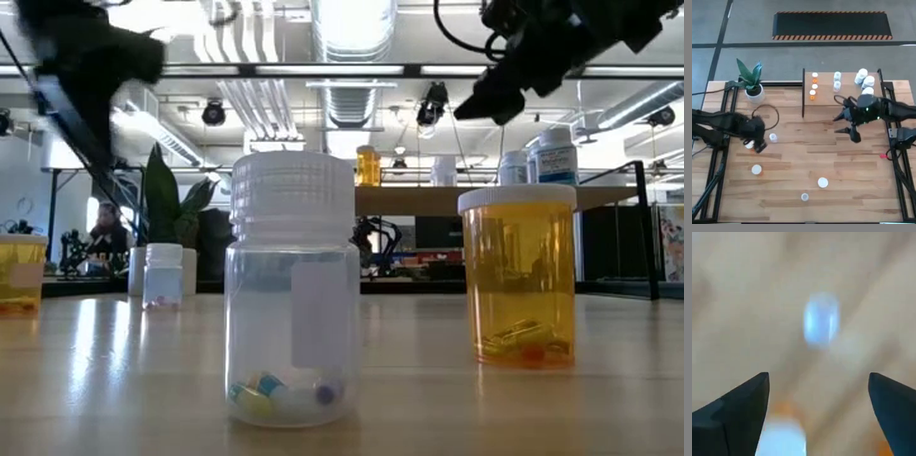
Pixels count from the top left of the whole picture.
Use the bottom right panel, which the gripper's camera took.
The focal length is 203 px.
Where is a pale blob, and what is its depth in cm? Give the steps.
Position in the image: (819, 326)
Endpoints: (821, 293), (821, 346)
Apparent span = 346 - 293 = 53 px
Real span ≈ 6.3 cm
Distance = focal length × real span / apparent span = 203 × 6.3 / 53 = 24.1 cm
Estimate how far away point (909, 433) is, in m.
0.073
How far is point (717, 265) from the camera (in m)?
0.236
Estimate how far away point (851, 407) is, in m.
0.237
